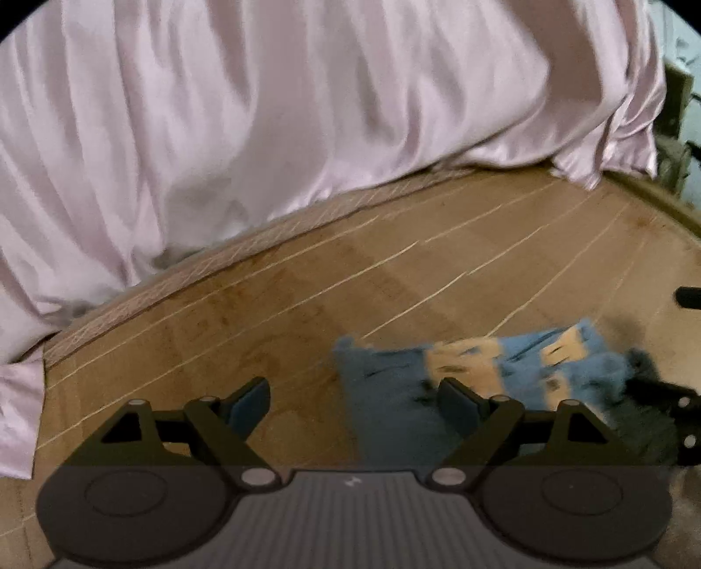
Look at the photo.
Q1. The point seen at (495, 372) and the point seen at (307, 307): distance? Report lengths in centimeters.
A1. Approx. 15.5 cm.

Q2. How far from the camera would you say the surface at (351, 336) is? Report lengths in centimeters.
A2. Approx. 24.2 cm.

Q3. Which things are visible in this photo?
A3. The photo shows a draped pale pink satin fabric, a brown surface with light lines, a blue cloth with tan-yellow patches, and a black gripper.

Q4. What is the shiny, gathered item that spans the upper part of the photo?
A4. A pale pink satin cloth

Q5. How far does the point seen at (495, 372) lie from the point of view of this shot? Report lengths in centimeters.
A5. Approx. 18.8 cm.

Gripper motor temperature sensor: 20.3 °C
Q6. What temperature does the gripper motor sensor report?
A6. The gripper motor sensor reports a temperature of 20.3 °C.

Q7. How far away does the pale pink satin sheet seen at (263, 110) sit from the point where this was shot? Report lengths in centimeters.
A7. Approx. 25.9 cm.

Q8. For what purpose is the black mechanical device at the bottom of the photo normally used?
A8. It is normally used for grasping and holding objects.

